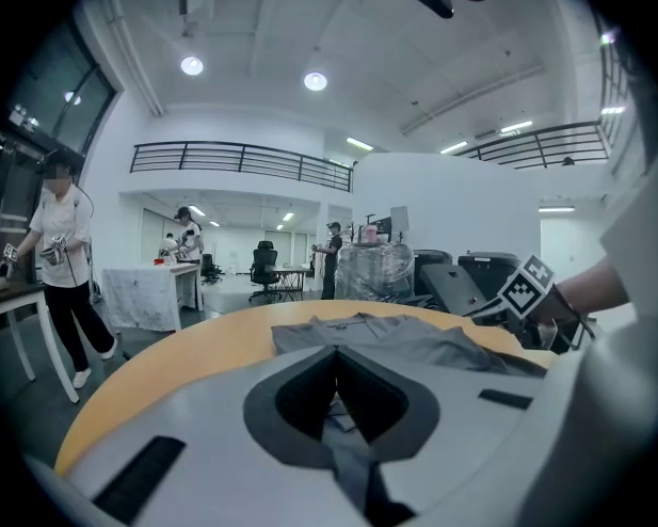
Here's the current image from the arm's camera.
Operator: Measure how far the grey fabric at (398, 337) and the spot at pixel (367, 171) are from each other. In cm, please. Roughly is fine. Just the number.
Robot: 434
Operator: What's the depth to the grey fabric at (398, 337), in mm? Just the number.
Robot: 367
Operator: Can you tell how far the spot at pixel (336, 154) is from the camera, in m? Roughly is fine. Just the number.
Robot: 5.75
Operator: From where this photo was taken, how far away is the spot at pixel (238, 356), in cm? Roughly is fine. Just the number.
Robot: 27
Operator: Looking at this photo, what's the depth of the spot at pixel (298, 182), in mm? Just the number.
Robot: 3828
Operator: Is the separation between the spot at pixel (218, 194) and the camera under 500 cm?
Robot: Yes.
